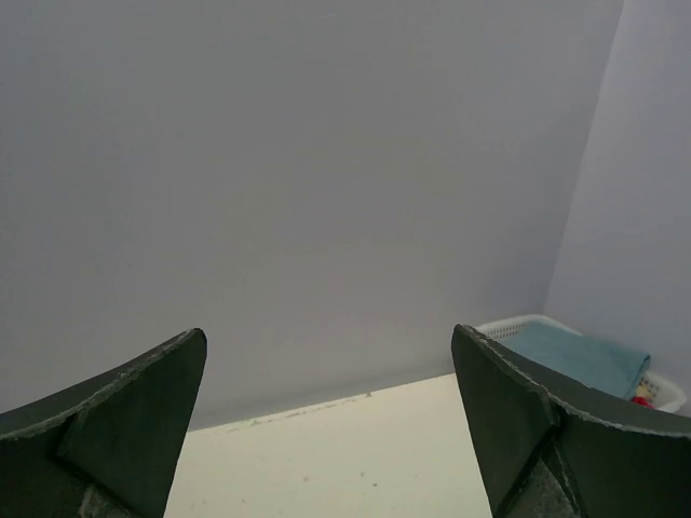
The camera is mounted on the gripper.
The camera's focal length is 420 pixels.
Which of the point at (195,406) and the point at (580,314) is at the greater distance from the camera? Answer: the point at (580,314)
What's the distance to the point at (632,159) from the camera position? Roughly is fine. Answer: approx. 844 millimeters
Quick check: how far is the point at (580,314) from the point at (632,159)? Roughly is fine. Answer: approx. 358 millimeters
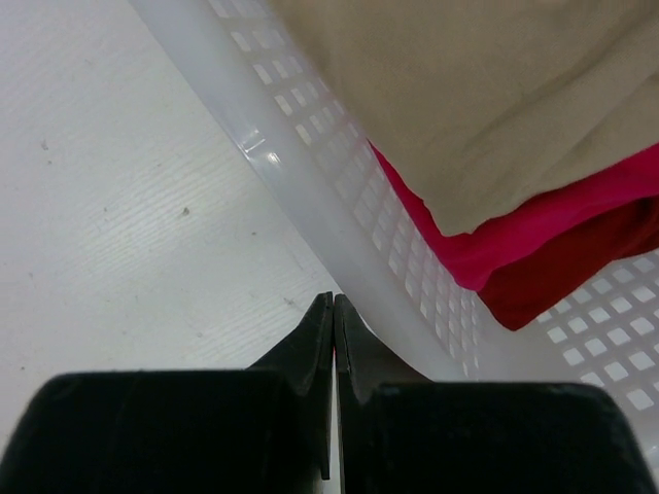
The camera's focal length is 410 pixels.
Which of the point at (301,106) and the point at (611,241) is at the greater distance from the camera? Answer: the point at (611,241)
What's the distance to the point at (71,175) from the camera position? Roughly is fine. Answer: approx. 226 millimeters
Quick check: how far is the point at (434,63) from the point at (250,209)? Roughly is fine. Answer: approx. 133 millimeters
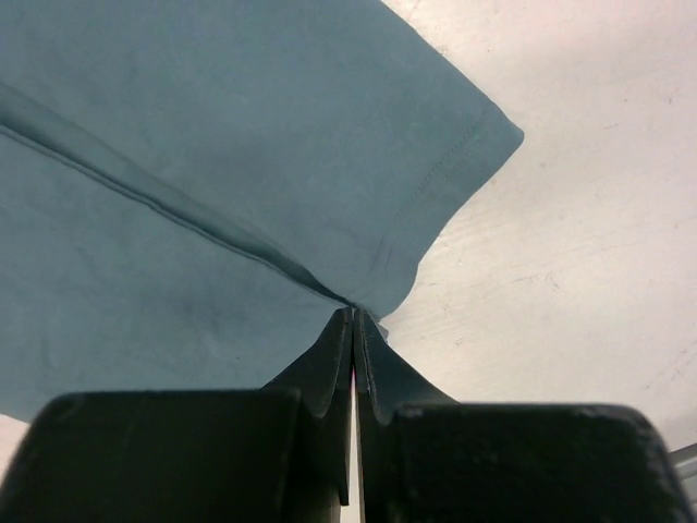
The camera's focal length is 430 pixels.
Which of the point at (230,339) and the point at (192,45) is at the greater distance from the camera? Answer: the point at (230,339)
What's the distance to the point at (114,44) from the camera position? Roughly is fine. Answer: approx. 169 millimeters
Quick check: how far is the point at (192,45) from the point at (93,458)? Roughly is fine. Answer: approx. 185 millimeters
